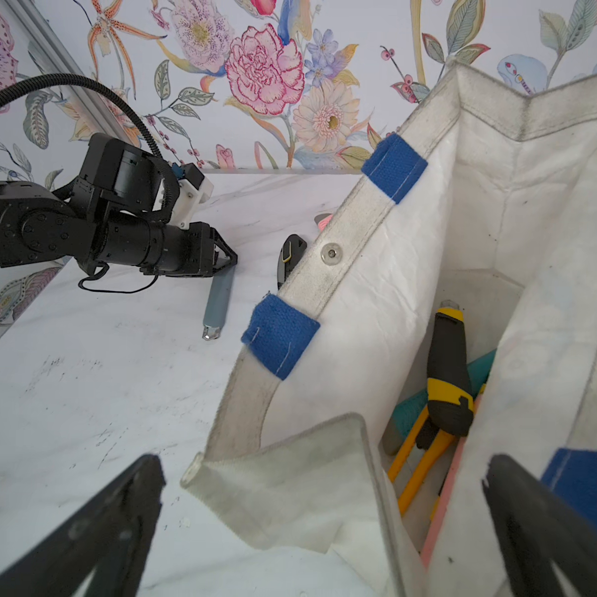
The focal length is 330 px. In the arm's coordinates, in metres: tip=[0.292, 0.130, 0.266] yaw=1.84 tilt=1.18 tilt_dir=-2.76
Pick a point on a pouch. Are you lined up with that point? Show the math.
Pouch: at (372, 289)
Where the gripper would land if lowered vertically: (399, 551)
Error right in the picture ~ 0.014 m, ignoring height (the point only appears left of the landing spot because of the viewpoint)
Error up in the picture ~ 0.122 m
Picture right, in the arm's axes = (cos(yaw), sin(yaw)) = (cos(1.84), sin(1.84)) = (-0.266, 0.964)
Picture up, in the arm's axes = (-sin(yaw), cos(yaw)) = (-0.964, -0.266)
Move = error right * picture right + error up * picture up = 0.014 * (-0.266, 0.964) + 0.122 * (-0.964, -0.266) = (-0.121, -0.019) m
Goal = tip + move = (0.292, 0.130) + (-0.121, -0.019) = (0.171, 0.111) m
Length of the move = sqrt((-0.121)**2 + (-0.019)**2) = 0.122 m
Lined up (within 0.02 m)? 0.122 >= 0.02, so no
